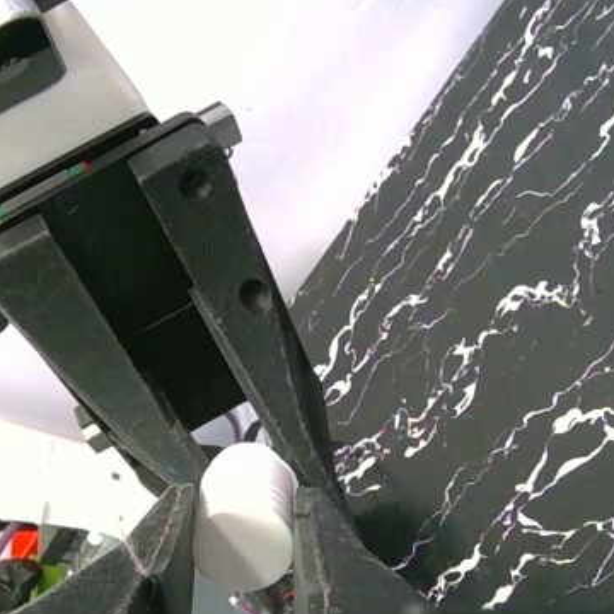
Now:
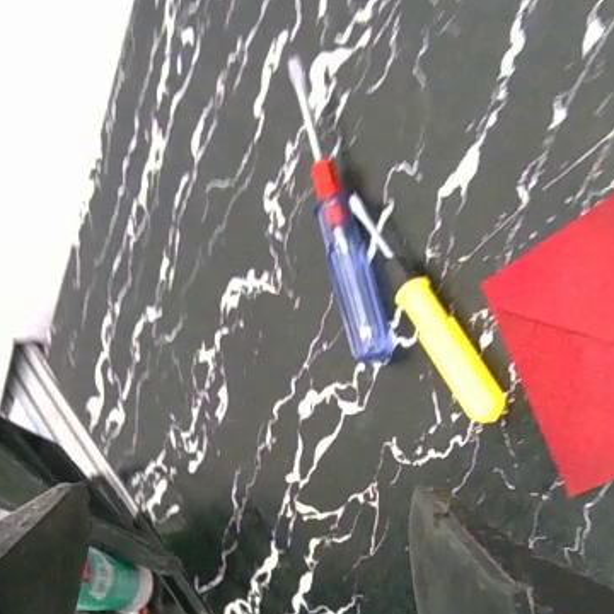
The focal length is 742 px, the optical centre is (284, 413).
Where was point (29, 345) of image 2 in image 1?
hidden
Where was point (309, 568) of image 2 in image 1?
[512, 581]
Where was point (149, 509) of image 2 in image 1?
[345, 480]
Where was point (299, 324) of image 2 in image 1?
[583, 342]
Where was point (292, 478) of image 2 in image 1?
[523, 488]
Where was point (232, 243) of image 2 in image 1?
[531, 250]
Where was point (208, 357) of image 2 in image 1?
[466, 352]
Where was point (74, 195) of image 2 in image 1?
[367, 176]
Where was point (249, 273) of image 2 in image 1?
[541, 284]
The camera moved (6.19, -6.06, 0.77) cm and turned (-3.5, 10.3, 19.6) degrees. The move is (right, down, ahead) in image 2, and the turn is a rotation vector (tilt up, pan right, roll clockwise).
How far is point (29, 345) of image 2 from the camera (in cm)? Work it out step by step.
Match in image 1: hidden, so can't triangulate
Depth by eye ≈ 77.8 cm
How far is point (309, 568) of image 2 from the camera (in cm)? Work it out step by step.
Match in image 1: (512, 581)
Lens distortion: small
With the camera's turn undone = (512, 581) rotated by (3.5, -10.3, -19.6) degrees = (406, 469)
Parallax in y = 469 - 568 = -99 px
Pixels from centre = 469 - 413 = 56 px
Depth = (focal length * move down - pixels from centre * move ahead) / parallax = (742 * (-6.06) - 56 * 0.77) / (-99) = (-4496.52 - 43.12) / (-99) = -4539.64 / (-99) = 45.9 cm
